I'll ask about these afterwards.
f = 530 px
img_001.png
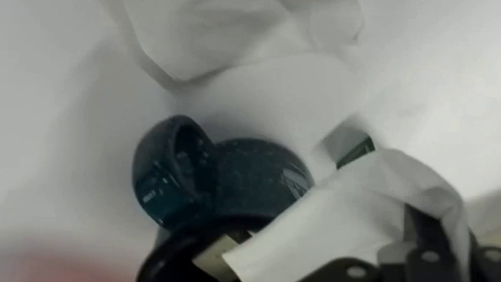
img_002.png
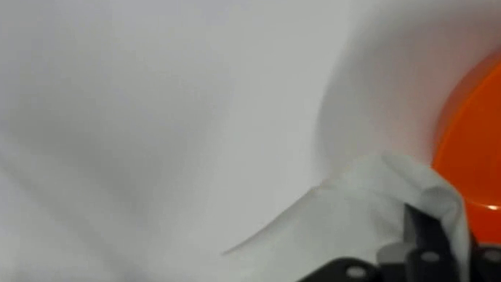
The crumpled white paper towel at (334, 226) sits 163 millimeters from the camera.
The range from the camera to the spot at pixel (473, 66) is 319 millimeters.
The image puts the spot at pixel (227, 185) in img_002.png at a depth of 346 millimeters.
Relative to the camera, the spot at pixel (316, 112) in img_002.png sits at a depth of 327 millimeters.
